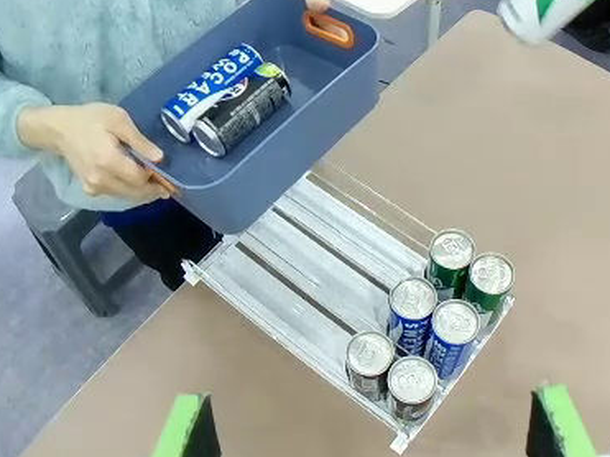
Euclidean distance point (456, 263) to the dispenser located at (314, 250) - 24.0 cm
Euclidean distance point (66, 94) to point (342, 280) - 43.3 cm
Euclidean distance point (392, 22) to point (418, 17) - 12.1 cm
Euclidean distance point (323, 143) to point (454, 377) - 31.6 cm
